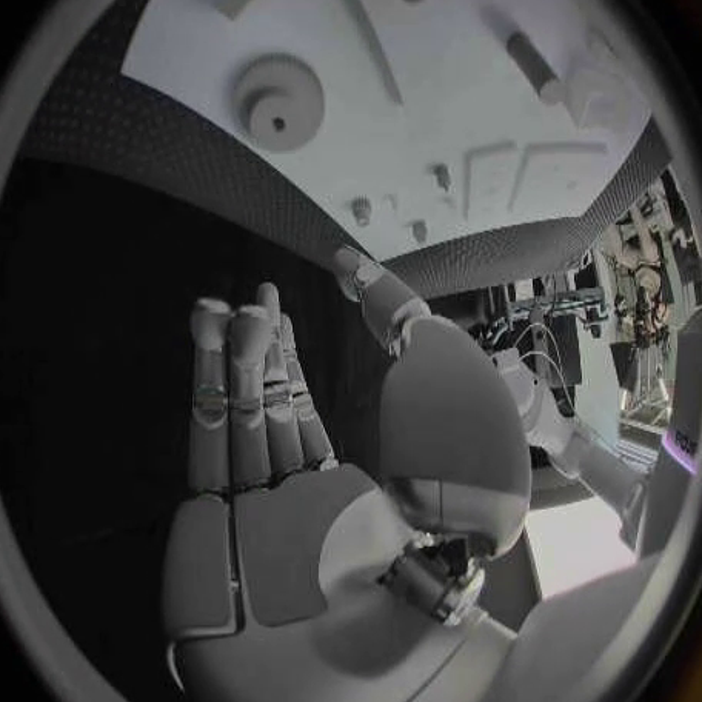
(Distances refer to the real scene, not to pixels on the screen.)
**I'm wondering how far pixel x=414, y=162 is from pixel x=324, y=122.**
0.093 metres

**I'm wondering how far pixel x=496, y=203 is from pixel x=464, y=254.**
0.176 metres

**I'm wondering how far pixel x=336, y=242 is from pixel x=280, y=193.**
0.133 metres

